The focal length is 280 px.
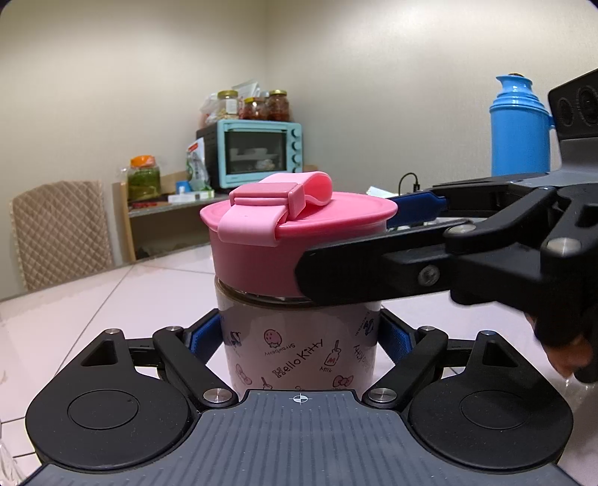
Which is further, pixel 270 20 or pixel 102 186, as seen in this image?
pixel 270 20

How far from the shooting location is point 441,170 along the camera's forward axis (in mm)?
884

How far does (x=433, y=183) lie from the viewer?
0.918 metres

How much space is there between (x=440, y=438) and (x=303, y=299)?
61 mm

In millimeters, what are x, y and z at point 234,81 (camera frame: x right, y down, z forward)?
(-339, -864, 1249)

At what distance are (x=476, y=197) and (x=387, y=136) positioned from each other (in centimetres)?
99.0

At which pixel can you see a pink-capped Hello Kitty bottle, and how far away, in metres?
(299, 355), 0.097 metres

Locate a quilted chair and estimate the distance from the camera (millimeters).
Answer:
(60, 228), 755 millimeters

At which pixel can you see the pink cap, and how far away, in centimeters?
[292, 239], 8.5 centimeters

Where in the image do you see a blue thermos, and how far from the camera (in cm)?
(520, 131), 32.1 cm

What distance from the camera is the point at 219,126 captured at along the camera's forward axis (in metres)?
1.003

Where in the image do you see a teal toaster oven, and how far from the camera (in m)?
(258,157), 1.181 m

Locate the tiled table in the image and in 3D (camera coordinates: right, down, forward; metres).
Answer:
(112, 299), at (-0.264, 0.074, 0.329)

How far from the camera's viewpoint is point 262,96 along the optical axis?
3.954 feet

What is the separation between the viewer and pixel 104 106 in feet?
2.844

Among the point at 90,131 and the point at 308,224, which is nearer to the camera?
the point at 308,224

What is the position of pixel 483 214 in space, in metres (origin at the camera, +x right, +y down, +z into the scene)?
(0.102, -0.018, 0.131)

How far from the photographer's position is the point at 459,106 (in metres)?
0.769

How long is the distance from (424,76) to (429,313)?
0.939 m

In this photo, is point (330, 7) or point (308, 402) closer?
point (308, 402)

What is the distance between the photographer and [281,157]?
1249mm

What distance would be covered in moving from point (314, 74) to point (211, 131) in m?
0.558

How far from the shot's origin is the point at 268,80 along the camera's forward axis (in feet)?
4.435
